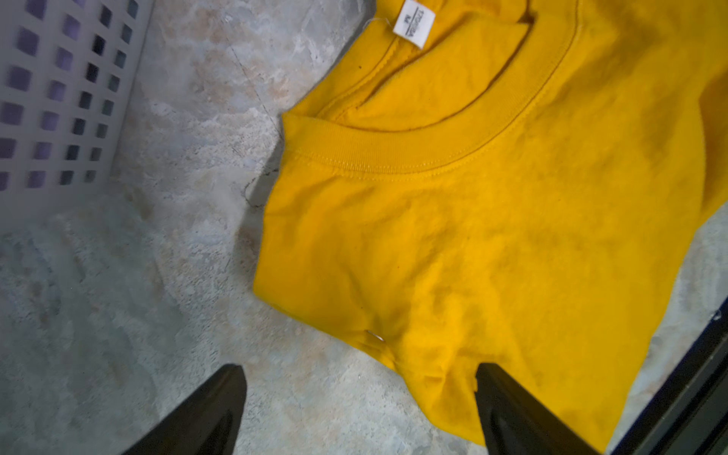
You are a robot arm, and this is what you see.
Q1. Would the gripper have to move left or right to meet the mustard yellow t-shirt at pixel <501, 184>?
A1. right

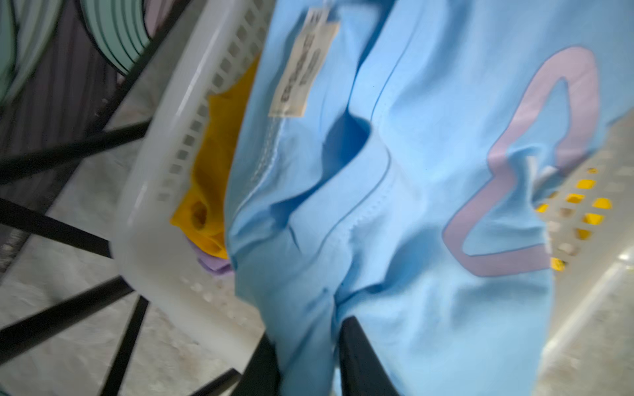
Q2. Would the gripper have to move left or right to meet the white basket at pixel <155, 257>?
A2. left

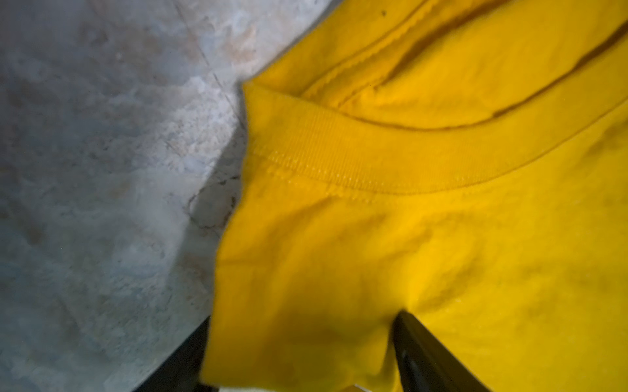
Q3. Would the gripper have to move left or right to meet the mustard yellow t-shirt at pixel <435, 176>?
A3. right

